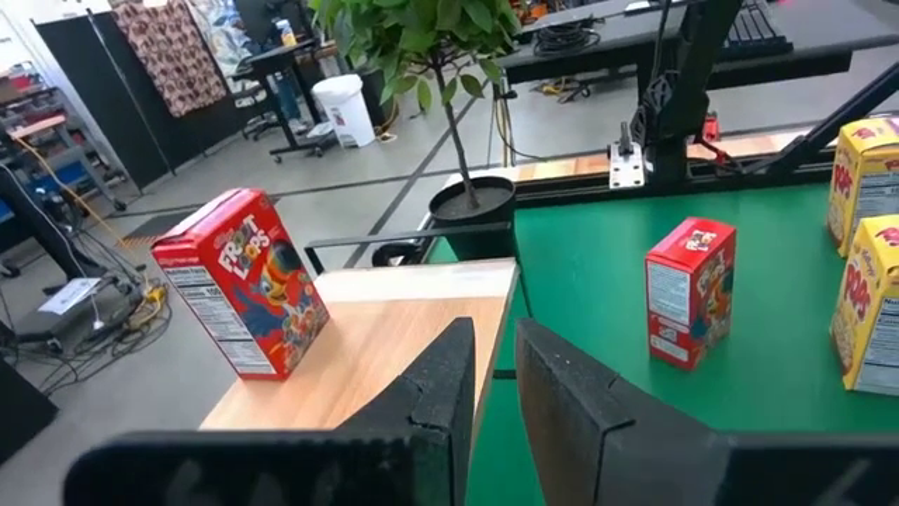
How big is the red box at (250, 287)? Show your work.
Physical span ~ 12.6 cm
Endpoints: (198, 209), (298, 359)
Span in pixels = sqrt((298 - 198)**2 + (359 - 209)**2) = 180 px
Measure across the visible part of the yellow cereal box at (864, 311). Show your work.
Physical span ~ 13.4 cm
Endpoints: (864, 218), (864, 390)
Span in pixels = 390 - 218 = 172 px
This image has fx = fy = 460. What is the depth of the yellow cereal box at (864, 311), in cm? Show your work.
Depth = focal length * physical span / span in pixels = 460 * 13.4 / 172 = 35.8 cm
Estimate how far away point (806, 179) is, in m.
0.612
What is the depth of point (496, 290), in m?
0.352
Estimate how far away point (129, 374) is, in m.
2.178
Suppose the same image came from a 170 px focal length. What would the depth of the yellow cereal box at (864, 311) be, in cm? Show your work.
Depth = focal length * physical span / span in pixels = 170 * 13.4 / 172 = 13.2 cm
